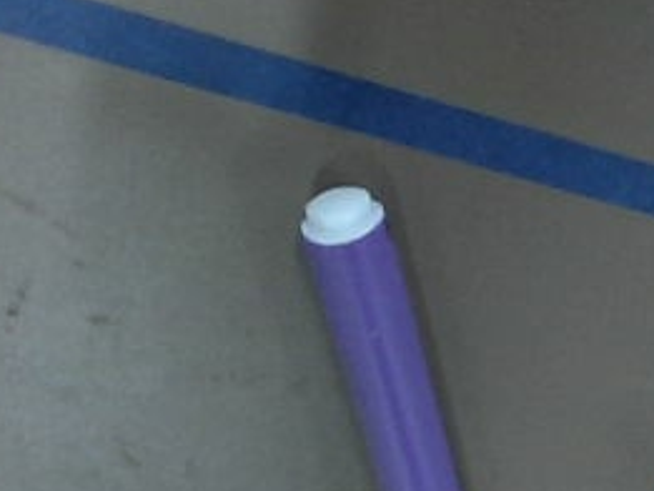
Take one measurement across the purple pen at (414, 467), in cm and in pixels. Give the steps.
Real span ≈ 1.6 cm
Endpoints: (378, 479), (453, 456)
Apparent span = sqrt((453 - 378)^2 + (479 - 456)^2) = 78 px
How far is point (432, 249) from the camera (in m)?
0.222
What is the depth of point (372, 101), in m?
0.209
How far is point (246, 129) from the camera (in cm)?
20.7
